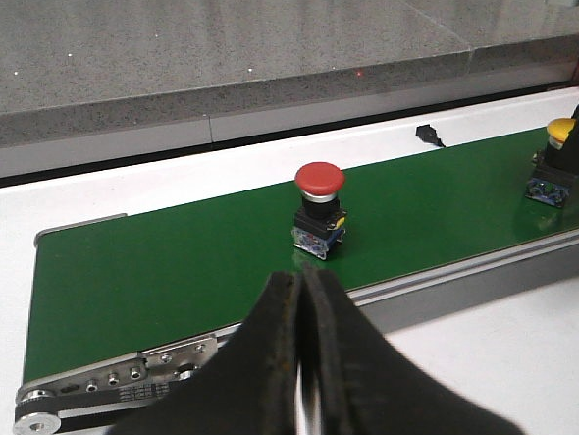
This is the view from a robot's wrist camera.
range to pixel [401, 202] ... 45.7 centimeters
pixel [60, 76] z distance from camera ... 61.1 centimeters
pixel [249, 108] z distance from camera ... 62.2 centimeters
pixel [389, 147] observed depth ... 64.7 centimeters
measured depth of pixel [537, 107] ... 71.6 centimeters
